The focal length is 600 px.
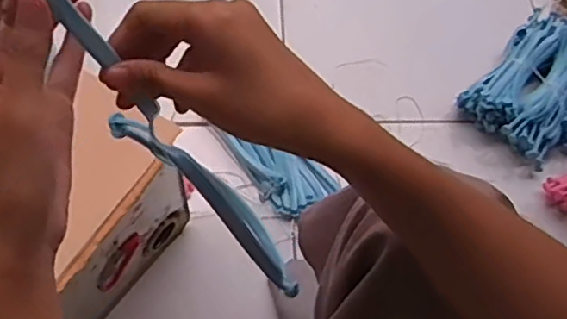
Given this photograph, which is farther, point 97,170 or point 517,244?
point 97,170

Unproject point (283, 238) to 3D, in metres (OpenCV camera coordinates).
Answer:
(-0.001, 0.097, 0.733)

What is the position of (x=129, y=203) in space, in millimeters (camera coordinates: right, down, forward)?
(-136, 39, 518)

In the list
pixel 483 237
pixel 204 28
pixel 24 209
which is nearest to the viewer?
pixel 24 209

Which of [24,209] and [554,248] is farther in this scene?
[554,248]

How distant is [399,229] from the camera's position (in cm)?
32.0

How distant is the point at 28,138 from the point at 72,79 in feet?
0.220

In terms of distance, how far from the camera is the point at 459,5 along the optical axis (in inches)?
38.01

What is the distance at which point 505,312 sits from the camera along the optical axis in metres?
0.327

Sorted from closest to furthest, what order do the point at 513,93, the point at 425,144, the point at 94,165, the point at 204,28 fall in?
the point at 204,28, the point at 94,165, the point at 513,93, the point at 425,144

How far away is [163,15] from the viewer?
28.7cm

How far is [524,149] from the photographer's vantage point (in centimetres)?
79.4

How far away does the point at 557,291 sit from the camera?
1.045ft

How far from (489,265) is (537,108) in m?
0.546

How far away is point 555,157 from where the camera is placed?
2.764 ft

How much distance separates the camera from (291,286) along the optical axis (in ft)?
1.366

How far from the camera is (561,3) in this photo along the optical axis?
92.0cm

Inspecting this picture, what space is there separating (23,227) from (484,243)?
0.224m

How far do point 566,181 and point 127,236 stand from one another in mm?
550

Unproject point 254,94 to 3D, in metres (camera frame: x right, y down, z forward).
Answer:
(-0.014, -0.030, 0.275)

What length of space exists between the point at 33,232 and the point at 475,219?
8.40 inches

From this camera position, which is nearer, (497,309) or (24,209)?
(24,209)

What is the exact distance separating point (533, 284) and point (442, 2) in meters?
0.726
